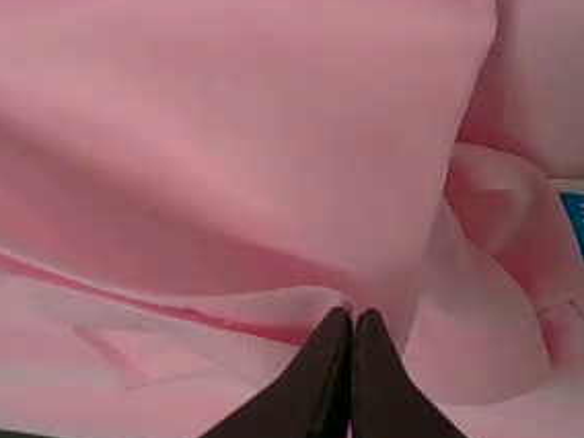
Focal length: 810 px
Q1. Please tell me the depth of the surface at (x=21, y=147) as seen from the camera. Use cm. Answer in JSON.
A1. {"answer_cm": 20.8}

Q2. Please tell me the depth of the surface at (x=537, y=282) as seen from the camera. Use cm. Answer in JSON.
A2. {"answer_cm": 19.1}

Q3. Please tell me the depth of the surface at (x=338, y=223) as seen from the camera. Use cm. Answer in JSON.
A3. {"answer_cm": 18.1}

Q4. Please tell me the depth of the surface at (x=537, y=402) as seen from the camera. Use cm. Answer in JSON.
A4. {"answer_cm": 21.3}

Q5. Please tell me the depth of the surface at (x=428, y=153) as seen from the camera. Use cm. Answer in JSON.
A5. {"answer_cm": 17.2}

